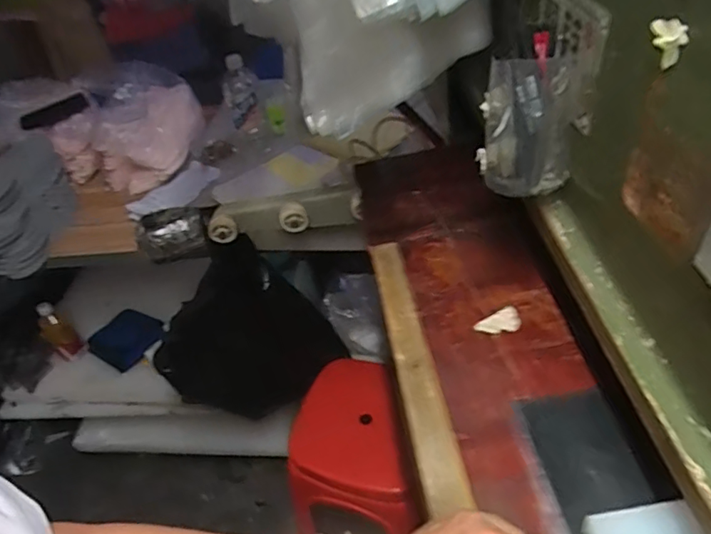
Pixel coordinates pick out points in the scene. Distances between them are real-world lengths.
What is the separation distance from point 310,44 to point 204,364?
0.72m

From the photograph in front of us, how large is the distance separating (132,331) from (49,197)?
0.42m

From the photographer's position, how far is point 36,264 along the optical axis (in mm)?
997

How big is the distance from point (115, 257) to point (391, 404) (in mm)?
613

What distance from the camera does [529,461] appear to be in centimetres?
45.9

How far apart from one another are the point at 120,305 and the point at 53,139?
503 millimetres

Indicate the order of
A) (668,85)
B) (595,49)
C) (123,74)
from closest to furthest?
(668,85) → (595,49) → (123,74)

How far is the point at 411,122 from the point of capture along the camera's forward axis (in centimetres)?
114.9

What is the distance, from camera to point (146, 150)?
3.766ft

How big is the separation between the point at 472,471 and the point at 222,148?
961 mm

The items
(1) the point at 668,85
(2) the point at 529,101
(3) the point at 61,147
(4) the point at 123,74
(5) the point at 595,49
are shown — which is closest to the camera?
(1) the point at 668,85

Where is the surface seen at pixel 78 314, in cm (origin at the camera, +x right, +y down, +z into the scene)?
(-78.0, 13.3, 148.2)

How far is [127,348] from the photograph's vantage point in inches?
52.74

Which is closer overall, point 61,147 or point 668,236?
point 668,236

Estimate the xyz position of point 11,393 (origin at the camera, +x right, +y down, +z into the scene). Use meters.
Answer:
(-0.853, 0.312, 1.295)

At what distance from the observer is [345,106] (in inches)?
21.55

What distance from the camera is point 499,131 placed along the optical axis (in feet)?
1.62

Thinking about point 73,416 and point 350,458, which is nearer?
point 350,458

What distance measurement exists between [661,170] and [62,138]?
3.783ft

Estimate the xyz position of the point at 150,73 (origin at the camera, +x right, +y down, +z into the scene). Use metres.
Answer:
(-0.497, -0.466, 1.286)

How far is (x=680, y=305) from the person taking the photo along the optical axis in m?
0.38

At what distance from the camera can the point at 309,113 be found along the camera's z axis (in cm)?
56.3

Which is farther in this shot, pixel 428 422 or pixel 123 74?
pixel 123 74
